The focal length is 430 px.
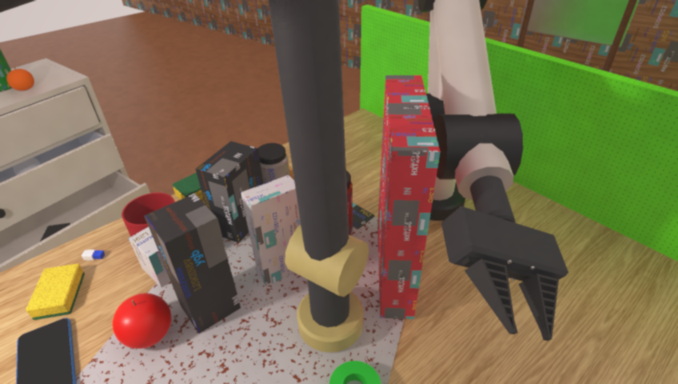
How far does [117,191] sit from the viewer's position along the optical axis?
1.564m

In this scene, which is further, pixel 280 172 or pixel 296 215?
pixel 280 172

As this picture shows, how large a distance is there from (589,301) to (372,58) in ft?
2.407

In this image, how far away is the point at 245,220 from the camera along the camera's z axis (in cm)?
79.6

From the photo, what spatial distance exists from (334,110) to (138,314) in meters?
0.419

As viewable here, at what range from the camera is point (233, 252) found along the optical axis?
78.1cm

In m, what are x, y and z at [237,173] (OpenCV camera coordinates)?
(-0.174, -0.032, 0.735)

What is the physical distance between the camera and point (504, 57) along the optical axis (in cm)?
82.7

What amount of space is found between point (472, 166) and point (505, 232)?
0.099 metres

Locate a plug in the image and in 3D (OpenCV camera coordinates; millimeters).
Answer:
(93, 254), at (-442, 113, 767)

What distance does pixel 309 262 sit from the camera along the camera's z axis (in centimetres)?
53.3

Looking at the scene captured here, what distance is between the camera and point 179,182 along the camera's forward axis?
0.903 metres

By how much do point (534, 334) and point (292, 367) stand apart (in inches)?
14.31

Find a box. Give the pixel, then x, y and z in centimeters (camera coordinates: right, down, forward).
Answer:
[195,260], at (-19.3, 9.2, 57.4)

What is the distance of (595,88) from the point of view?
0.728 meters

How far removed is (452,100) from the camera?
2.000ft

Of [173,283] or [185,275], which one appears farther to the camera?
[173,283]

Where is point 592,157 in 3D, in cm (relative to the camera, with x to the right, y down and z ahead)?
(46.5, -6.4, 78.2)

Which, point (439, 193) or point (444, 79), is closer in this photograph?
point (444, 79)
